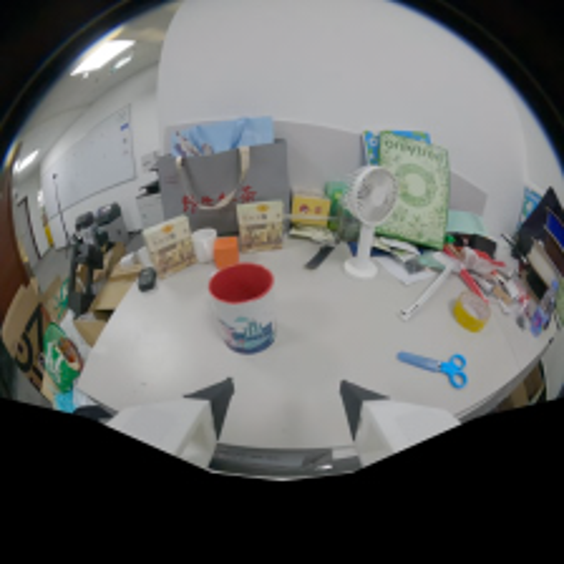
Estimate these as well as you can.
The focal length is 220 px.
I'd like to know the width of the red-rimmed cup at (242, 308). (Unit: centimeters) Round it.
My estimate is 7 cm.

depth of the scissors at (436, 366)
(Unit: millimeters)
Somewhere near 237 mm.

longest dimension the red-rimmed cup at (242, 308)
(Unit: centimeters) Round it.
12 cm, roughly.

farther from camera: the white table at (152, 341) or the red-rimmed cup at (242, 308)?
My answer is the white table.

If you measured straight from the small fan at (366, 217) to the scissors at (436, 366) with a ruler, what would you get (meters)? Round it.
Roughly 0.27 m in a straight line.

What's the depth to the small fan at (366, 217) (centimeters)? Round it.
About 35 cm.

